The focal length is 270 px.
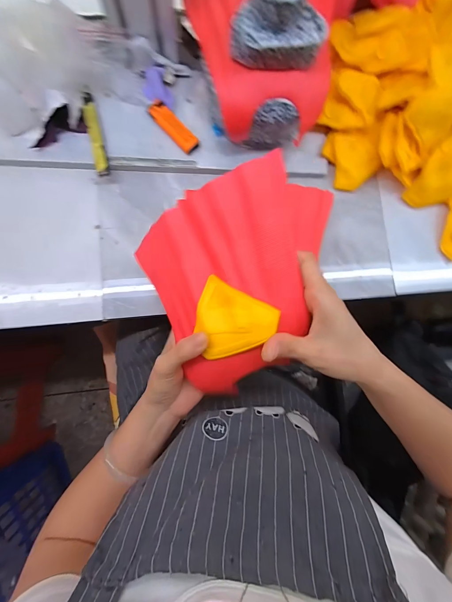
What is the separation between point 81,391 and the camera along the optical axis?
106.3 cm

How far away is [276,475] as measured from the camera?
0.783ft

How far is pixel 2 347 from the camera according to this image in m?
1.01

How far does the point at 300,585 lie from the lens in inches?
7.06

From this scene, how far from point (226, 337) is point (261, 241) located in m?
0.09

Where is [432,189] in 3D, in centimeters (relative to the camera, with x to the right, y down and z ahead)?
(28.8, -15.6, 38.1)

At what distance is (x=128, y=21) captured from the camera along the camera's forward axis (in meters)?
0.33

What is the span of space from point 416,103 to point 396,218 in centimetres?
13.9

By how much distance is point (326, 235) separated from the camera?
1.250 feet

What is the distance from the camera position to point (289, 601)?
172mm

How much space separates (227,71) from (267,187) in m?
0.18

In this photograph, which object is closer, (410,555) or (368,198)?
(410,555)

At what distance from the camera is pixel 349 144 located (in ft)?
1.25

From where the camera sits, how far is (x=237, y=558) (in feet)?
0.63

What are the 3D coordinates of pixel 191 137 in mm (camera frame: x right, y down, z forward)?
(-46, -216, 361)

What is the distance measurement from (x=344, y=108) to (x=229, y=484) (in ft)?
1.53

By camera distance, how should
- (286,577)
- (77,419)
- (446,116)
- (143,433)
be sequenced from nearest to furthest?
(286,577) < (143,433) < (446,116) < (77,419)

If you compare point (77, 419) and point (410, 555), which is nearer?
point (410, 555)

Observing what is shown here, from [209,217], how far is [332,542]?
0.887 ft

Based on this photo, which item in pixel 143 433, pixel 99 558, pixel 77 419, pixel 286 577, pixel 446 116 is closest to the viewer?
pixel 286 577

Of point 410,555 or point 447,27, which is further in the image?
point 447,27

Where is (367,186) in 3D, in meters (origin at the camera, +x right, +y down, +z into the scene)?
(0.205, -0.166, 0.396)

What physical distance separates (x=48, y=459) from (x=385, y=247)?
124.7 cm
